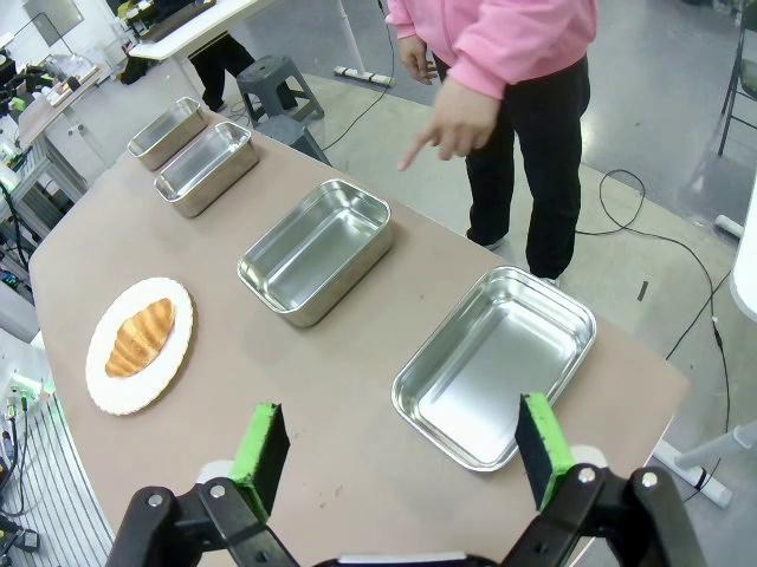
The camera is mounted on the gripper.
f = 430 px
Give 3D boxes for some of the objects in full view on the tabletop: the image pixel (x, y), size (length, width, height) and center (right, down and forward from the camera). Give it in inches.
- shallow metal tray: [515, 333], [7.2, 5.0, 1.8], [4.5, 3.2, 15.6] in
- shallow metal tray: [302, 267], [7.4, 5.5, 2.1], [-2.8, -1.6, 20.7] in

